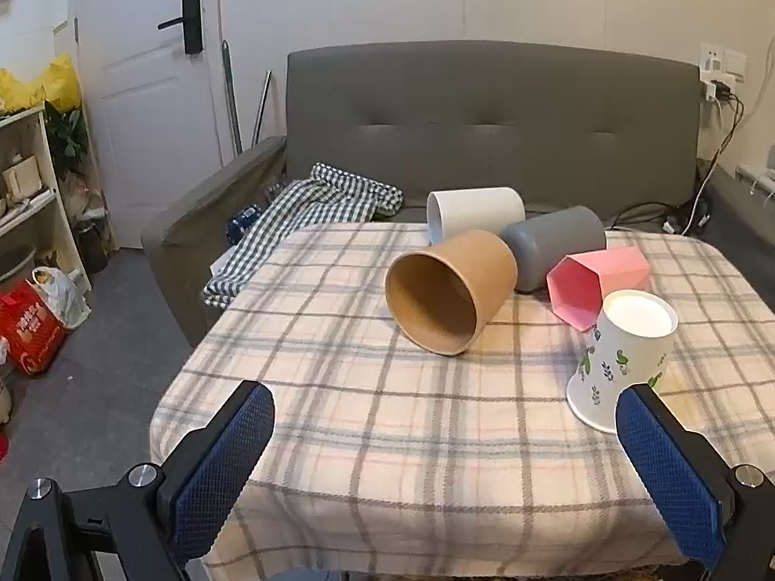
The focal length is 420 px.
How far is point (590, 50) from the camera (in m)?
0.969
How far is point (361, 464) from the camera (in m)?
0.251
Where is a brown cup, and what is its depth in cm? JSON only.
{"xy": [445, 290], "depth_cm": 40.6}
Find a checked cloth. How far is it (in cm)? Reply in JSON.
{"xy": [403, 461], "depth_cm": 25.3}
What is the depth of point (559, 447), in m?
0.262
